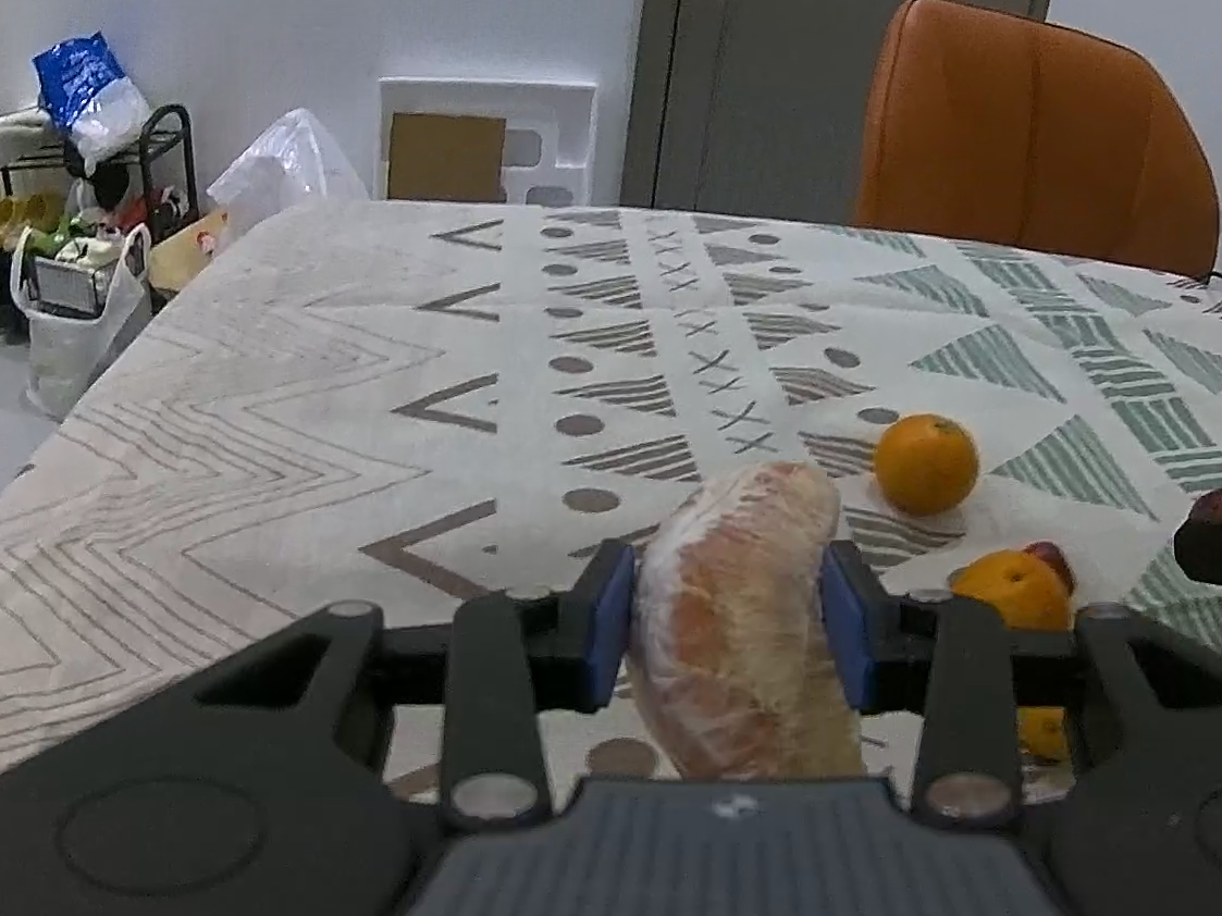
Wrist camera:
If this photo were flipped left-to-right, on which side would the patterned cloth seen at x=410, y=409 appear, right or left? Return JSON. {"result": "right"}
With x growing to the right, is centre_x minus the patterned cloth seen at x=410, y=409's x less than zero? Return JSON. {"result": "no"}
